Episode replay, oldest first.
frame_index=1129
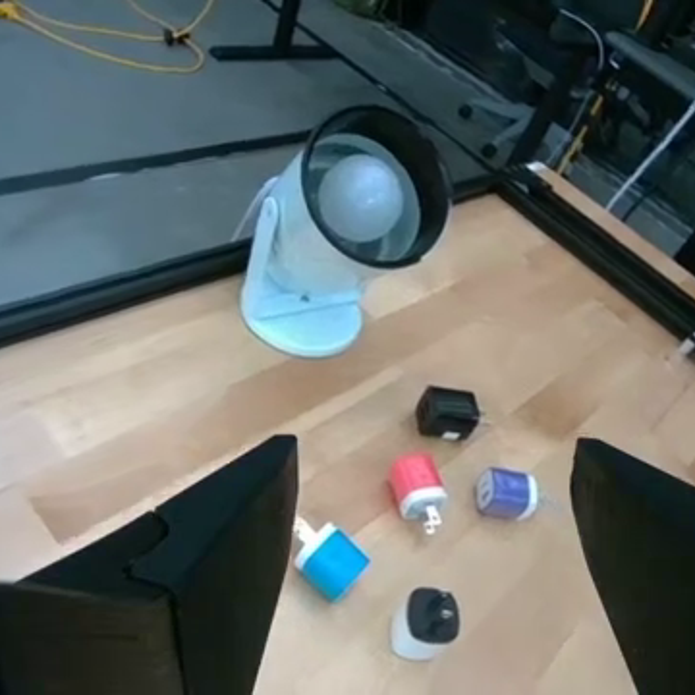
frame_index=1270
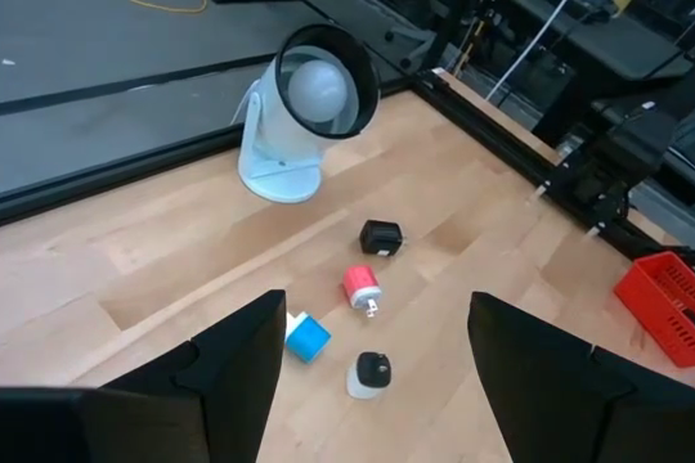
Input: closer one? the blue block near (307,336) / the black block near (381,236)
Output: The blue block.
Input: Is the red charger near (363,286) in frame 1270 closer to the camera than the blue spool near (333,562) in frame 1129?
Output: No.
